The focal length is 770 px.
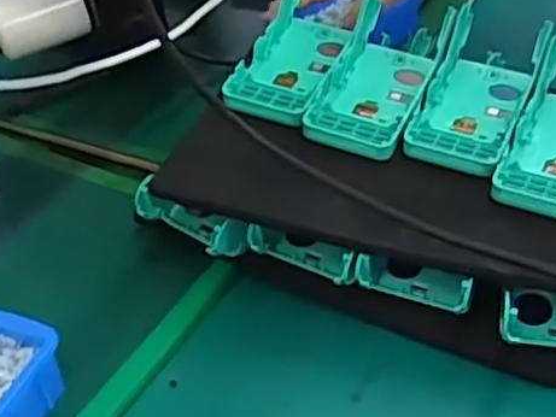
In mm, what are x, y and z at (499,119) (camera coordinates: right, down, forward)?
(179, -71, 618)

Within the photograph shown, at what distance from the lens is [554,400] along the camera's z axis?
0.526m

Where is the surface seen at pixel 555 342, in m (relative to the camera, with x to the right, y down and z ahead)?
(0.186, 0.090, 0.519)

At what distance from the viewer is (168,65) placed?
783 millimetres

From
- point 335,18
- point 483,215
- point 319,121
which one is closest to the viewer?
point 483,215

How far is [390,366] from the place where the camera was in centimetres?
55.9

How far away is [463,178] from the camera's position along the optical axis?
57.1cm

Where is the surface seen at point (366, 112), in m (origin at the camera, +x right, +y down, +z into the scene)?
(0.071, -0.078, 0.623)

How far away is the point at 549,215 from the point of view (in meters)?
0.526

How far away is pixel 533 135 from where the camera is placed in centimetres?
59.7

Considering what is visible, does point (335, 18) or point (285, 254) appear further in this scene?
point (335, 18)

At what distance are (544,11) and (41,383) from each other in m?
0.689

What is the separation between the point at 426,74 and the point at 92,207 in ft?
1.038

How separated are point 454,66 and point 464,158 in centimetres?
14.6

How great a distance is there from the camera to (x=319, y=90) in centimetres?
62.9

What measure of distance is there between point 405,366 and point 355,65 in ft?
0.856

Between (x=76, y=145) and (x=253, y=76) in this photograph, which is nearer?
(x=253, y=76)

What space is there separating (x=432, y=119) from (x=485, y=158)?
0.065m

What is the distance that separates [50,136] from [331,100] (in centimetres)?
31.6

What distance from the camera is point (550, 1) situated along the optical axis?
876mm

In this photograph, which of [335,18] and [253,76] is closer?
[253,76]

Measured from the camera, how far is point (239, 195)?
0.527 metres

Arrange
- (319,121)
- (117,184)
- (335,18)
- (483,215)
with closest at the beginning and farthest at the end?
(483,215), (319,121), (117,184), (335,18)
